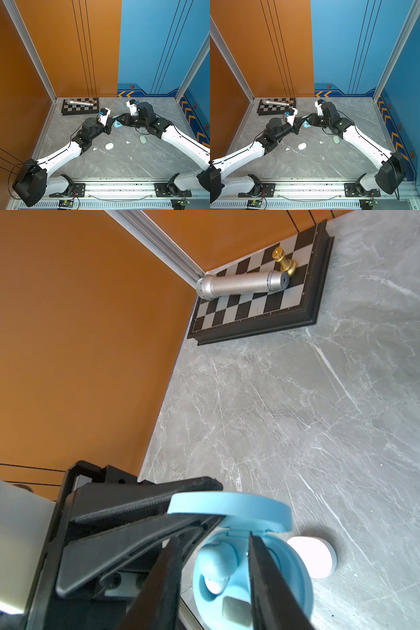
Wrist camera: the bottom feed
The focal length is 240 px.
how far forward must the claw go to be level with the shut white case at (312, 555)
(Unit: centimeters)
About 12.2 centimeters.

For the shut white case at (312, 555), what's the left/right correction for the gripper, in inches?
For the shut white case at (312, 555): 4.6 inches right.

